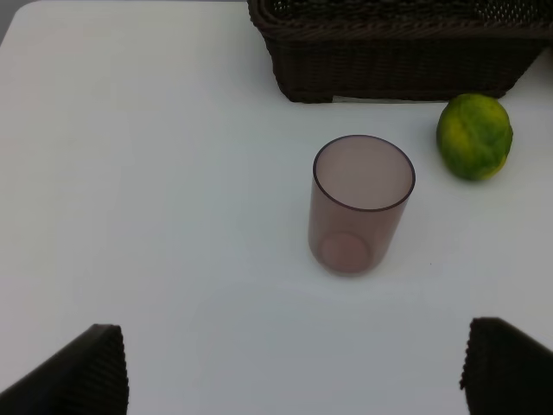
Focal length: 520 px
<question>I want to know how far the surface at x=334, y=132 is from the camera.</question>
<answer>Roughly 20.0 in.</answer>
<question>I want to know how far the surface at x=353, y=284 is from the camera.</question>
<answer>Roughly 15.9 in.</answer>
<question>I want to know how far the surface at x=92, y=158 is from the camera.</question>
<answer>Roughly 18.8 in.</answer>
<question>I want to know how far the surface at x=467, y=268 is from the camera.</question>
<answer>Roughly 16.3 in.</answer>
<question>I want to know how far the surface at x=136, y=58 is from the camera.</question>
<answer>Roughly 22.4 in.</answer>
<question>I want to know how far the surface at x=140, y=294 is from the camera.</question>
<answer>Roughly 15.5 in.</answer>
